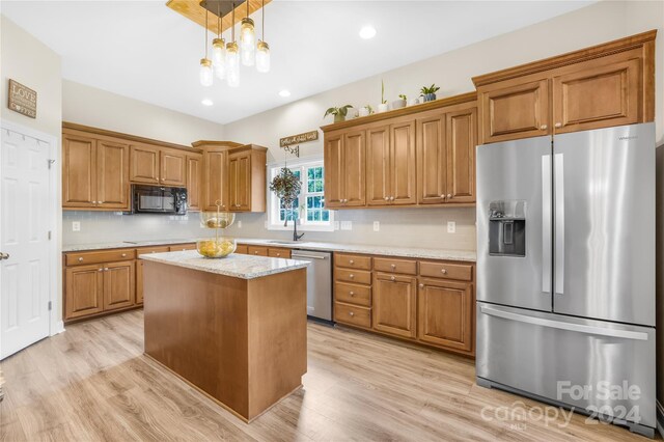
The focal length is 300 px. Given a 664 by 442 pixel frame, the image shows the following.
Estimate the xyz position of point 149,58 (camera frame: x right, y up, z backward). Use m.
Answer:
(-2.15, 1.92, -3.60)

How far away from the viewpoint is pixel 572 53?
2.11 metres

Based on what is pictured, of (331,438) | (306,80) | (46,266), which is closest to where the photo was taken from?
(331,438)

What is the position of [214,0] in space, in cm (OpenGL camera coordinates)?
(-99, 186, -257)

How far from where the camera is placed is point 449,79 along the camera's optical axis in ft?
11.3

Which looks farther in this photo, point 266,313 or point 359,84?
point 359,84

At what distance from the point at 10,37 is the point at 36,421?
11.0 ft

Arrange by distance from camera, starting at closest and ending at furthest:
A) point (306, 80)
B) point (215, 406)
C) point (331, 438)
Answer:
point (331, 438)
point (215, 406)
point (306, 80)

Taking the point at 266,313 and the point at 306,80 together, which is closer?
the point at 266,313

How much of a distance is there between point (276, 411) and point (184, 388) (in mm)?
801

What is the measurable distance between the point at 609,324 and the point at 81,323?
5.24m

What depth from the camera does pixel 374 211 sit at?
3965 mm

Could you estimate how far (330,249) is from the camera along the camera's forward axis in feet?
11.8

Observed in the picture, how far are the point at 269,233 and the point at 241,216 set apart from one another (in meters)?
0.84

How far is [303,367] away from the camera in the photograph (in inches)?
92.6

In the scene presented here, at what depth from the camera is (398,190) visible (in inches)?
135

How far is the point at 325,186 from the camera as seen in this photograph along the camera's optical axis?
159 inches

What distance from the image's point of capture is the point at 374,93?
4.01m

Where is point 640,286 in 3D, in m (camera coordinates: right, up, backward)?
(1.86, -0.40, -1.83)

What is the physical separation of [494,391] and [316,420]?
1.37m

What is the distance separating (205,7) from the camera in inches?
105

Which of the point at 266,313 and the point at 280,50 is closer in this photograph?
the point at 266,313

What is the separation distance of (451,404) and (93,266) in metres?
4.29
